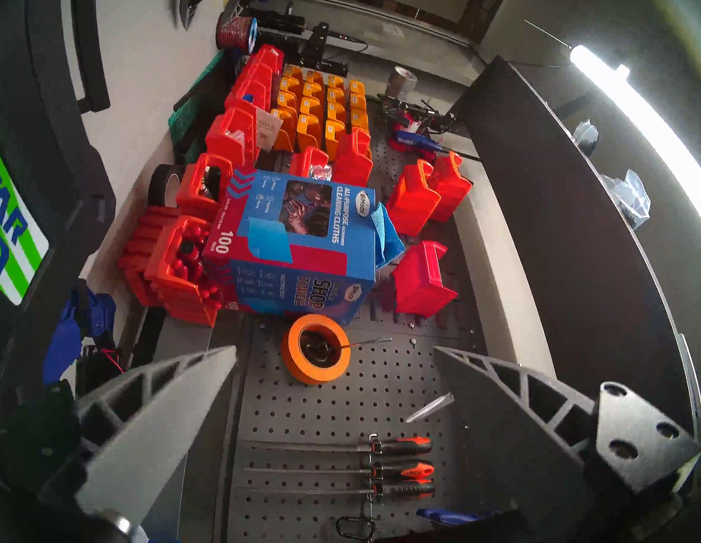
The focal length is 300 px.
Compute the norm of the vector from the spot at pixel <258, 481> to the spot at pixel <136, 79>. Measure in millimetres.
Approx. 620 millimetres
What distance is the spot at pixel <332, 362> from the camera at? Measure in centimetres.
Approx. 49.3 centimetres
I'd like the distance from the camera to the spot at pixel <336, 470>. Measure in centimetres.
Approx. 42.4 centimetres
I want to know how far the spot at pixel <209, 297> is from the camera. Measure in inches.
Approx. 15.4 inches
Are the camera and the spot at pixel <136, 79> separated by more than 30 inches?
Nope
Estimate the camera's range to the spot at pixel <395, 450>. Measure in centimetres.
Approx. 45.1 centimetres
